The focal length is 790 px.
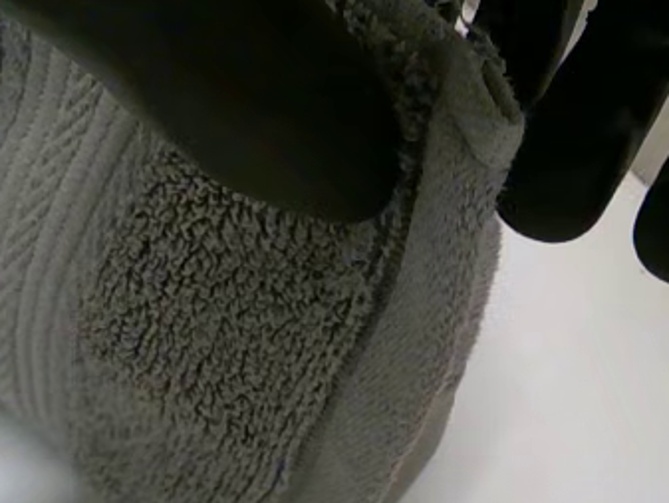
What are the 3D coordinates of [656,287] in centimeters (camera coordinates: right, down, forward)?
(22.4, 2.5, 52.1)

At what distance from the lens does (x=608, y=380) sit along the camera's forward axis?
0.403 meters

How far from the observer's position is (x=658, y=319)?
1.599 ft

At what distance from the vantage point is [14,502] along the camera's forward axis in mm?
213

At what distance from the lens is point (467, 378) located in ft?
1.119

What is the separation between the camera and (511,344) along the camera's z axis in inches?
14.85

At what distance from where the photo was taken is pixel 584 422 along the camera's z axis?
36.6 centimetres

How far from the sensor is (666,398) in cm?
42.5

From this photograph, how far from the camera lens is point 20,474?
0.219 metres

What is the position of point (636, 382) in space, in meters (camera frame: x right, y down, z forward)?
(0.169, 0.073, 0.417)

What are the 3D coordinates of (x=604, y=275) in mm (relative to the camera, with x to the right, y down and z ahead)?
(174, 15, 487)

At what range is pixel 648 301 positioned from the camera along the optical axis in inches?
19.63
